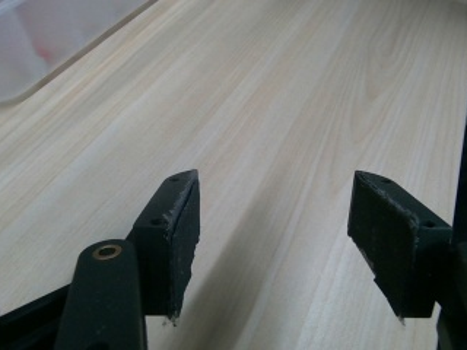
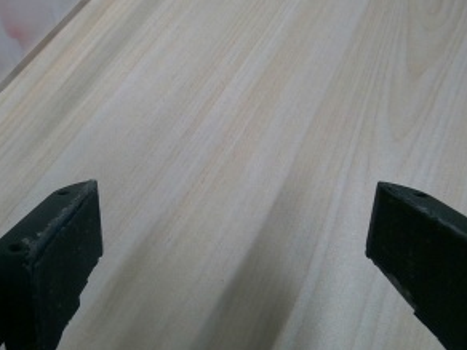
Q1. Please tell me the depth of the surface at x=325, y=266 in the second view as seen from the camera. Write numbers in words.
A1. thirteen centimetres

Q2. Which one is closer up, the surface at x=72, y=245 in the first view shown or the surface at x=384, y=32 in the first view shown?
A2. the surface at x=72, y=245 in the first view shown

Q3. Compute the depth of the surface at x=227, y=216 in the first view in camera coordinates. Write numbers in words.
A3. fifteen centimetres

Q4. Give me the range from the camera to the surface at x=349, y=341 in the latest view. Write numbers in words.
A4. twelve centimetres

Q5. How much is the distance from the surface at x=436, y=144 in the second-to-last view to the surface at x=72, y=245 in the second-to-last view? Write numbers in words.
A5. twenty-two centimetres

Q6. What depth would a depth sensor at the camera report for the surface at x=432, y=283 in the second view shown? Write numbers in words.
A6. eight centimetres

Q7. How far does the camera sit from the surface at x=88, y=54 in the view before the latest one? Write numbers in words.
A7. nineteen centimetres

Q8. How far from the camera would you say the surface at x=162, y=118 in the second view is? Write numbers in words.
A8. fifteen centimetres

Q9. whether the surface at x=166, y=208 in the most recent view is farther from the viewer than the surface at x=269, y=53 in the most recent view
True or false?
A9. false

